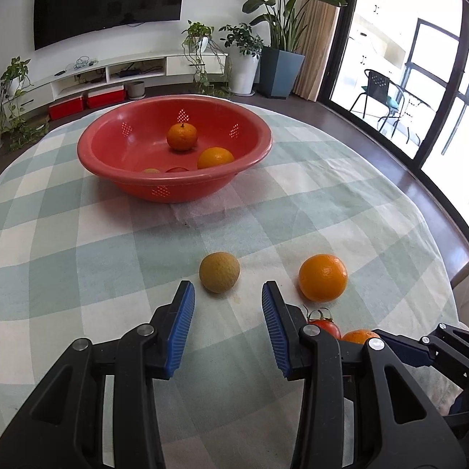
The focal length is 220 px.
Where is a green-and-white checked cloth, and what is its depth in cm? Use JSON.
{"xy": [58, 258], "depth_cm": 15.0}
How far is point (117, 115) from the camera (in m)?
0.218
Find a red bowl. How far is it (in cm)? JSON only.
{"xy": [125, 142], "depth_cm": 23.9}
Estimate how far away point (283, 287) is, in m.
0.163
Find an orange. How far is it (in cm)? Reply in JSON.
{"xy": [323, 276], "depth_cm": 14.1}
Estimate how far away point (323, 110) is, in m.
2.037
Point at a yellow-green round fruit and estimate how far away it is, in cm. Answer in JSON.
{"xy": [219, 271], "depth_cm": 14.3}
